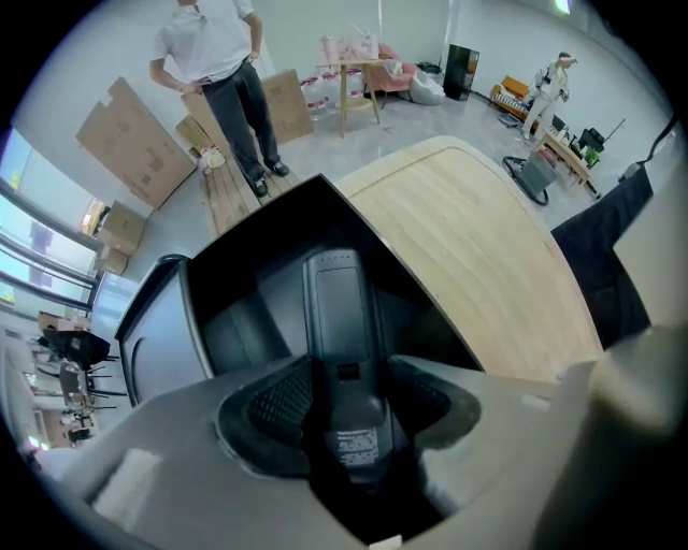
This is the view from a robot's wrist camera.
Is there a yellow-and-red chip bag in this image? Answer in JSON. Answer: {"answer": false}
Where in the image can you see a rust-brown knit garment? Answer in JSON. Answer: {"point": null}
How far does the surface at 374,134 sit from the surface at 327,159 (inches)? Answer in JSON. Answer: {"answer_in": 22.7}
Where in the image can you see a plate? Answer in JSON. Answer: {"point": null}
The table at 484,259 nearer to the lens than the surface at 288,136? Answer in JSON. Answer: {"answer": true}
distance camera the surface at 462,182
Use inches. Answer in JSON. Answer: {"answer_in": 6.6}
